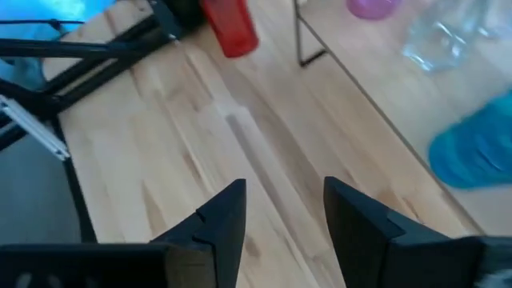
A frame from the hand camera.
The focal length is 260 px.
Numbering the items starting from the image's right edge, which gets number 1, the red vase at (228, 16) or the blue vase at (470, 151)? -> The blue vase
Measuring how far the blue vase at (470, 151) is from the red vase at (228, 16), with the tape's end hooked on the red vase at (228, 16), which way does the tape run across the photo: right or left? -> Right
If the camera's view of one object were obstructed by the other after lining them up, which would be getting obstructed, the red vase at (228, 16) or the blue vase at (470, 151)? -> The red vase
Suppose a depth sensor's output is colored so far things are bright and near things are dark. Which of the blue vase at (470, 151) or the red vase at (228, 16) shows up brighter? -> The red vase
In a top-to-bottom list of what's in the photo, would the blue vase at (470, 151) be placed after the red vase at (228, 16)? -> Yes
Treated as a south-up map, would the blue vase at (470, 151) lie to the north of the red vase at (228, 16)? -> Yes
